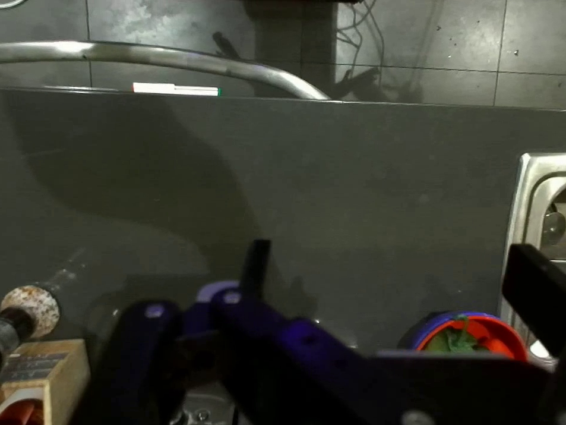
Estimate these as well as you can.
Seen from the camera, point column 387, row 194 lies further off than point column 425, row 383 by about 40.9 centimetres.
In the real scene, point column 255, row 40 and point column 36, row 163 are separated by 92.9 centimetres, point to point.
Measured from the camera, point column 93, row 192 is 49.3 centimetres away.
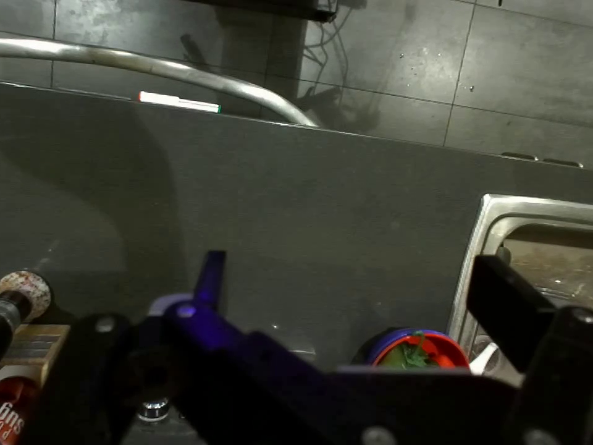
Seen from the camera, point column 44, row 78 lies further off than point column 157, row 195 by about 71.0 centimetres.
In the real scene, point column 44, row 78 and point column 256, row 295 are separated by 106.2 centimetres, point to point.
Measured from the camera, point column 45, row 319 is 53.9 centimetres away.
